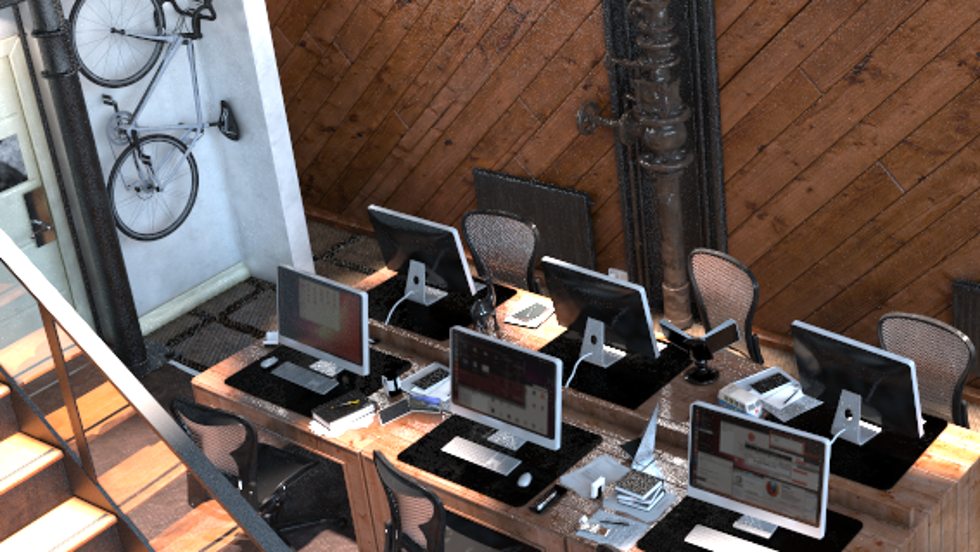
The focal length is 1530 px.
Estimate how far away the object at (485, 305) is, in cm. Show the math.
Opposite edges: (487, 281), (490, 335)
Physical size ≈ 31.3 cm
Size in pixels = √((490 - 487)² + (335 - 281)²) = 54 px
Distance = focal length × physical size / size in pixels = 1530 × 31.3 / 54 = 886.8 cm
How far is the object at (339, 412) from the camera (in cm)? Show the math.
Opposite edges: (311, 428), (375, 404)
Physical size ≈ 36.7 cm
Size in pixels = √((375 - 311)² + (428 - 404)²) = 68 px
Distance = focal length × physical size / size in pixels = 1530 × 36.7 / 68 = 825.8 cm
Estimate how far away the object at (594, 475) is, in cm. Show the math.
Opposite edges: (559, 483), (629, 467)
Physical size ≈ 35.4 cm
Size in pixels = √((629 - 559)² + (483 - 467)²) = 72 px
Distance = focal length × physical size / size in pixels = 1530 × 35.4 / 72 = 752.2 cm
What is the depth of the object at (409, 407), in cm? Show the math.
Opposite edges: (378, 417), (439, 403)
Physical size ≈ 33.5 cm
Size in pixels = √((439 - 378)² + (417 - 403)²) = 63 px
Distance = focal length × physical size / size in pixels = 1530 × 33.5 / 63 = 813.6 cm
